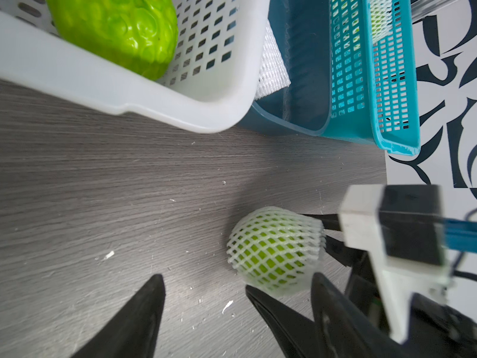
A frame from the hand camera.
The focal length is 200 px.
offset to the tub seen at [283, 124], gripper frame: 4.8 cm right, 4.0 cm up, 13.0 cm forward.
